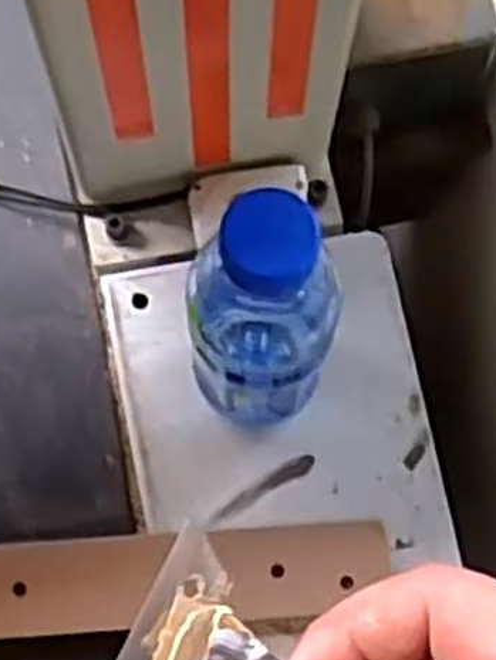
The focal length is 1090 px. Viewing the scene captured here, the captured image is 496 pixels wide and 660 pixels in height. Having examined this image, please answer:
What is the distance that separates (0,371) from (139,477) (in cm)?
10.2

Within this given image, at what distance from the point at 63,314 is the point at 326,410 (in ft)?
0.535

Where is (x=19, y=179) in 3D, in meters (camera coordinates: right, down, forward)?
(-0.135, -0.088, 0.668)

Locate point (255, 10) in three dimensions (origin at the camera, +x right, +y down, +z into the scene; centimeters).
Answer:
(0.4, -14.0, 50.1)

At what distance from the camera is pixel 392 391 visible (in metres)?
0.627

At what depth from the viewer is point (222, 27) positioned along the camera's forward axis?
1.671 feet

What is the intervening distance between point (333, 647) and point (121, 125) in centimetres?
39.9

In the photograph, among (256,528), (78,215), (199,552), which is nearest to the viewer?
(199,552)

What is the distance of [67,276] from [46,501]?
0.134 m

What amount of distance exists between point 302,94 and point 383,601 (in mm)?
382

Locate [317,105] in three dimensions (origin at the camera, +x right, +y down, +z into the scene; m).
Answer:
(0.038, -0.118, 0.596)

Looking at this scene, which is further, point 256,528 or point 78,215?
point 78,215

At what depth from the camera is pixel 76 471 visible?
619mm

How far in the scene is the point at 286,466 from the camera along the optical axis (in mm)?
610

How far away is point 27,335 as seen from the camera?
64.0cm

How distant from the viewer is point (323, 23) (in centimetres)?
52.0

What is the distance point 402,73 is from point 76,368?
26.0 centimetres

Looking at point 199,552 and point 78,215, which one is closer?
point 199,552

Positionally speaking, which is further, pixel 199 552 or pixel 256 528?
pixel 256 528

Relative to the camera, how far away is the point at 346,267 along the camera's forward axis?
0.643 m

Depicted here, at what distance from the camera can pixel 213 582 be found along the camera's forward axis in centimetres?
24.3

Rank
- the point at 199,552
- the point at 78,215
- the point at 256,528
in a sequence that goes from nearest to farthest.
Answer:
the point at 199,552
the point at 256,528
the point at 78,215

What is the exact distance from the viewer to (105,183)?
63.0 cm
